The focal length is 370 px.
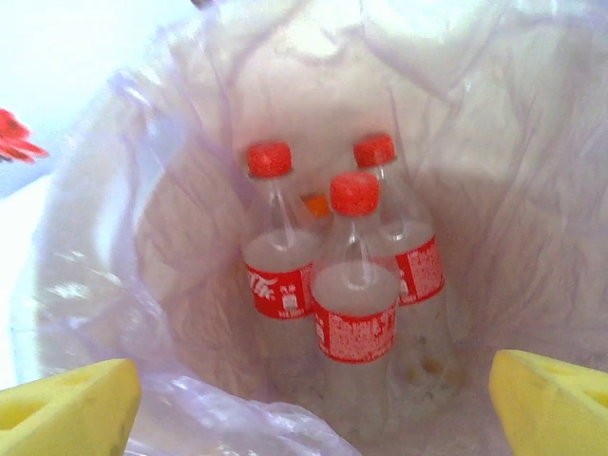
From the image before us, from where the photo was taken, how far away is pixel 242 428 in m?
0.11

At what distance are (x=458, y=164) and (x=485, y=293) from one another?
0.12m

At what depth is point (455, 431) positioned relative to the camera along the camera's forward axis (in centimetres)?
34.8

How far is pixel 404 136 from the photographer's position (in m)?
0.28

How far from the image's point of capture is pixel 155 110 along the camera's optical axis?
164mm

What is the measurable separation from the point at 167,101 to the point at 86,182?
0.05 metres

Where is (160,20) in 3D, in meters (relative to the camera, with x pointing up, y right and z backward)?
(0.196, -0.138, -0.344)

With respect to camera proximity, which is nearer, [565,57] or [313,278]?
[565,57]

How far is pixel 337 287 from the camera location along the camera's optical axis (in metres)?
0.24

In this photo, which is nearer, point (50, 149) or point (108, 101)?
point (108, 101)

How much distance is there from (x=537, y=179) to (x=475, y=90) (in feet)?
0.23

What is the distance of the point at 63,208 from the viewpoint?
0.14 metres

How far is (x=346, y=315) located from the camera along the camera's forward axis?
0.791 feet

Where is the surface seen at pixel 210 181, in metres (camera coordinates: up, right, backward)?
(0.028, -0.057, -0.219)

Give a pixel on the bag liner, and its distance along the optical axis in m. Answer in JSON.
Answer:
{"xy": [114, 237], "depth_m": 0.146}

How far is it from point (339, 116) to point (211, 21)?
118mm

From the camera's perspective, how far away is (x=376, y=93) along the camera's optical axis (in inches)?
9.94

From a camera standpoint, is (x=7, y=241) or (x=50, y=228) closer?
(x=50, y=228)
